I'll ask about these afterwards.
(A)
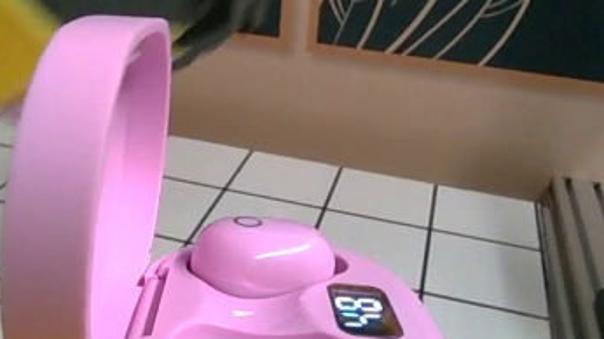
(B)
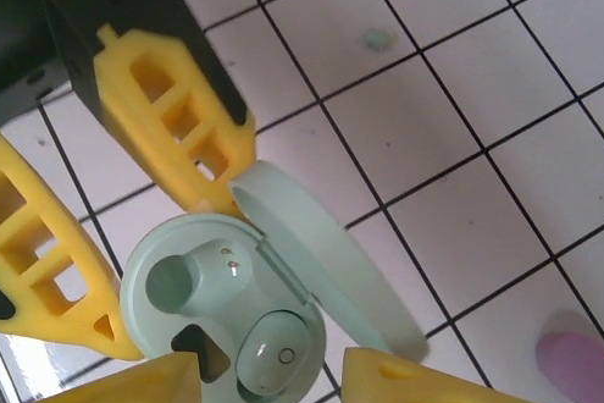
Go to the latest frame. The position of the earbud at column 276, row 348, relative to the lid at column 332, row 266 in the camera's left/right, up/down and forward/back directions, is 0.9 centimetres left, 2.4 centimetres down and 2.9 centimetres forward.
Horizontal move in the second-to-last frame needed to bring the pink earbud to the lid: left.
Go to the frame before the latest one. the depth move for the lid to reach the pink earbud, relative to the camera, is farther
